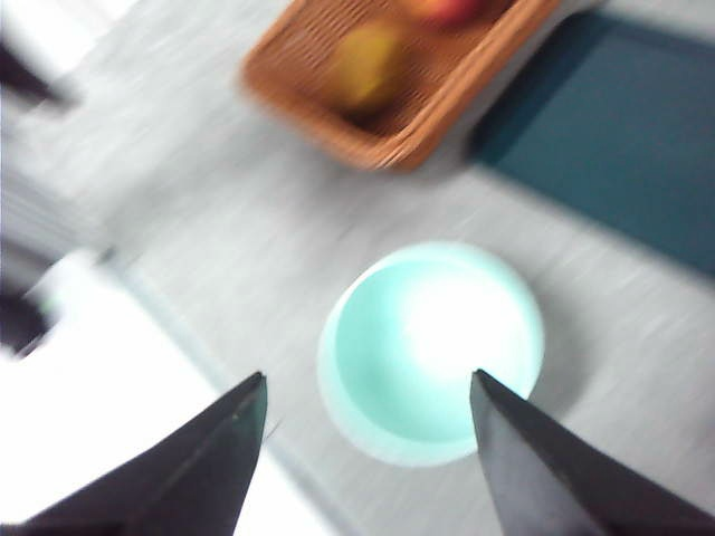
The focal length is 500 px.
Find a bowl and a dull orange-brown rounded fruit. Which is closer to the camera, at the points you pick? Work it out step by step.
Bowl: pixel (430, 352), depth ~ 33.1 cm
Dull orange-brown rounded fruit: pixel (369, 66), depth ~ 37.9 cm
Compare the depths: 33.1 < 37.9
Answer: bowl
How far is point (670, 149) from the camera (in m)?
0.324
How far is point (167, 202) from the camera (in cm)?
47.6
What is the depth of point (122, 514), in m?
0.068
